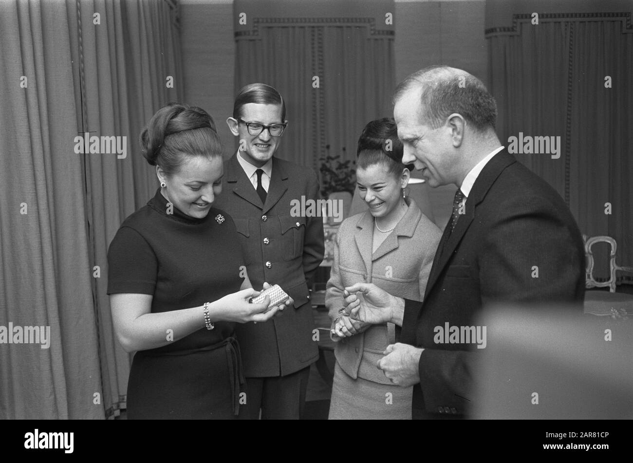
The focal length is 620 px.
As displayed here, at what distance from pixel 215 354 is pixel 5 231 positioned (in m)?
1.34

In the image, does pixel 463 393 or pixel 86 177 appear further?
pixel 86 177

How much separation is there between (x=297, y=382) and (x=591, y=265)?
2.97 m

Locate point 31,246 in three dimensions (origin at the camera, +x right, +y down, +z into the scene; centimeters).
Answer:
(-123, 6, 267)

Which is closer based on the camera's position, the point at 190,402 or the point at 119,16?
the point at 190,402

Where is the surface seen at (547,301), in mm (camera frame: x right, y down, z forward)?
(526, 160, 1406)

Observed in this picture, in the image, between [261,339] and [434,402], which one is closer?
[434,402]

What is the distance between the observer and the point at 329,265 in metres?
4.65

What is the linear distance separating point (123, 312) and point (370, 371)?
0.86 meters

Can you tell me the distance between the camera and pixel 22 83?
2.64m

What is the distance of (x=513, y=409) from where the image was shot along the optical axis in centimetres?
190

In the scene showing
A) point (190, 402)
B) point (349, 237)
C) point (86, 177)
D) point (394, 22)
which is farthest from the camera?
point (394, 22)

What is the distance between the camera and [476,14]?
6.09 metres

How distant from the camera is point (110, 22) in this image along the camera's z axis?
3.59 meters

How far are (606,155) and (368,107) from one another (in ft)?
7.47

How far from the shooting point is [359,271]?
2.12 metres

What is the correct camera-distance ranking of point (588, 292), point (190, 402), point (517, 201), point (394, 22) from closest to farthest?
point (517, 201) → point (190, 402) → point (588, 292) → point (394, 22)

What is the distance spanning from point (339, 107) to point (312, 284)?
2.44m

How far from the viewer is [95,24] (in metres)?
3.39

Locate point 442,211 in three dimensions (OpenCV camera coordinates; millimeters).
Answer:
(1320, -214, 6453)

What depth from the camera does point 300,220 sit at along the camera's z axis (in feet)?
7.59

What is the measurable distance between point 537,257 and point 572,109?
5023 mm

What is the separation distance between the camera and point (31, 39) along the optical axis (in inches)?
107
